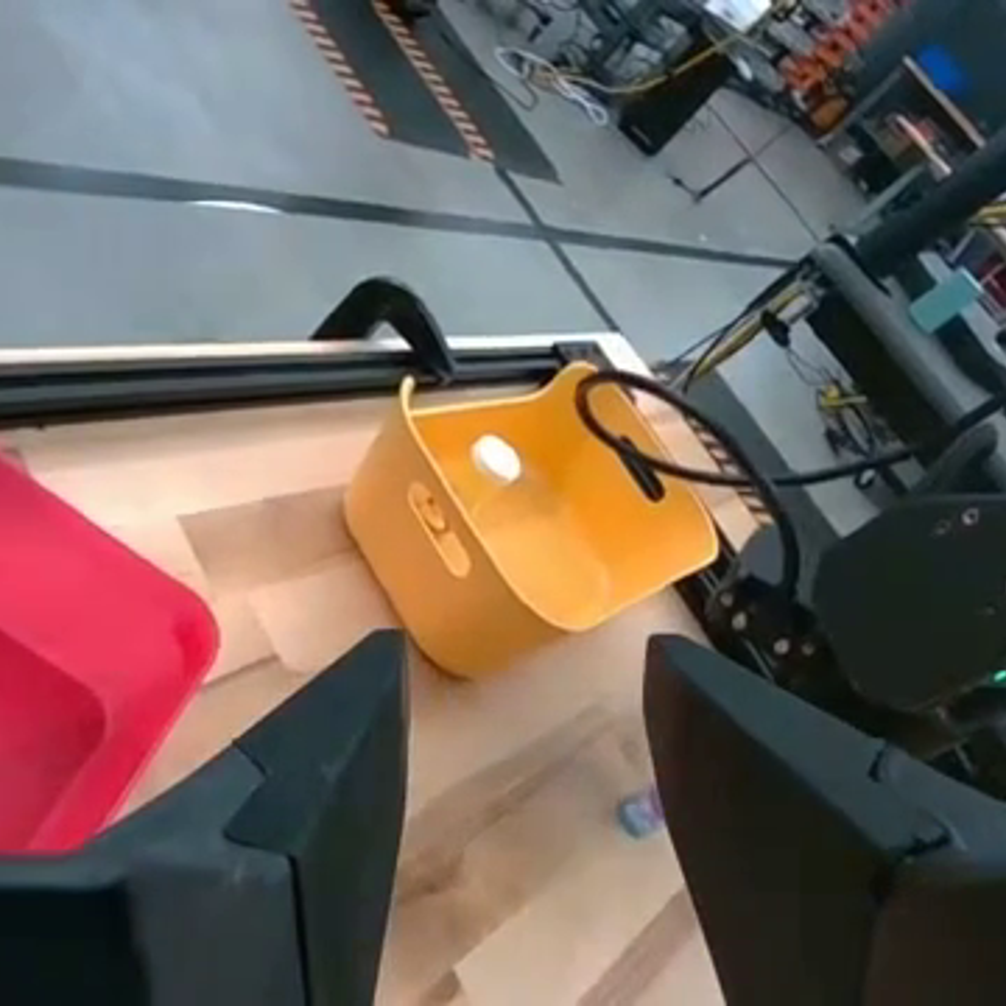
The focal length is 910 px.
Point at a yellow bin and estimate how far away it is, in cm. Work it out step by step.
Position in the image: (568, 554)
Edge pixels: (462, 404), (586, 626)
Apparent size = sqrt((586 - 462)^2 + (626 - 404)^2) = 254 px
True size ≈ 14.9 cm
Distance from the camera = focal length * true size / apparent size = 910 * 14.9 / 254 = 53.4 cm
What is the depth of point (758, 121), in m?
5.176
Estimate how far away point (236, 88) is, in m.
2.315
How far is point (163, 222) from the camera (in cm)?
183.1
